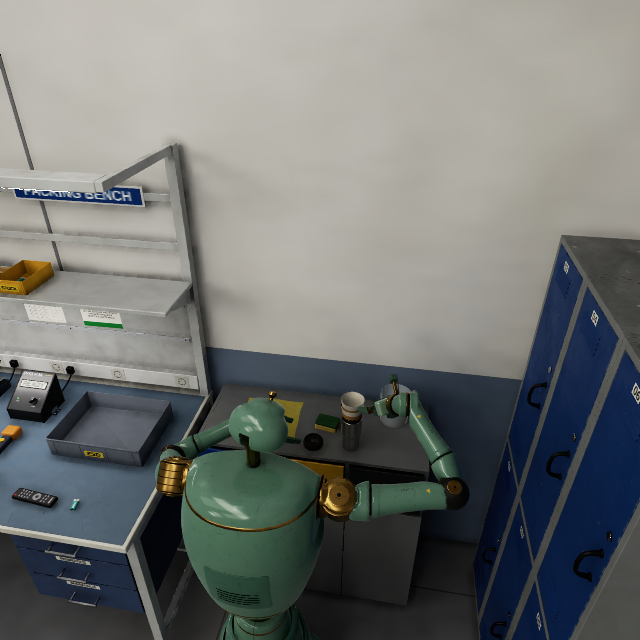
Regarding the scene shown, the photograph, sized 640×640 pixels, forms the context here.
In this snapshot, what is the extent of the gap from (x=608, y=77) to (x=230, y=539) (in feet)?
5.53

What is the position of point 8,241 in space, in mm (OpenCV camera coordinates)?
(-1346, -339, 2181)

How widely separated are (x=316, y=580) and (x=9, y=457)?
146.4cm

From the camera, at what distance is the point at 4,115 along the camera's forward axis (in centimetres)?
188.6

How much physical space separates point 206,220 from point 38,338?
1108mm

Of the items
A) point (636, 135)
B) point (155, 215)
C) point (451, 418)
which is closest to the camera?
point (636, 135)

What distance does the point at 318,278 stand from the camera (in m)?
2.02

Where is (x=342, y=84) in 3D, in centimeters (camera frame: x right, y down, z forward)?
(7.3, -76.3, 163.5)

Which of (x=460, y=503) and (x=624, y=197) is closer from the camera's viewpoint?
(x=460, y=503)

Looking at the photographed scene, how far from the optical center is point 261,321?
2173mm

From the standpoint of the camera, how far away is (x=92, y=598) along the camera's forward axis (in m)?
2.03

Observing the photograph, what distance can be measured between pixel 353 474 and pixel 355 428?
196 mm

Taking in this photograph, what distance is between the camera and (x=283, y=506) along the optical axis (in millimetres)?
1278

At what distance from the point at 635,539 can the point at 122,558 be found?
1.64 m

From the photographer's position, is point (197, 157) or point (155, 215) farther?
point (155, 215)

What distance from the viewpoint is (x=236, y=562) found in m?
1.27

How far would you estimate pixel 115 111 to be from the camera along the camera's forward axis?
1807 millimetres

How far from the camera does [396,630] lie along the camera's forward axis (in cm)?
230.2

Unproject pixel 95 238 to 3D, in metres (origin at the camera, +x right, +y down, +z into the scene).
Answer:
(-0.919, -0.334, 2.067)

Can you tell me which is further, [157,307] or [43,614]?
[43,614]

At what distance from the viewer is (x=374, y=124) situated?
66.20 inches

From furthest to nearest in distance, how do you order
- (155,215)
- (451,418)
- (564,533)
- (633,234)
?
1. (451,418)
2. (155,215)
3. (633,234)
4. (564,533)

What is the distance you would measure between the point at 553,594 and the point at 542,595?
0.11 metres
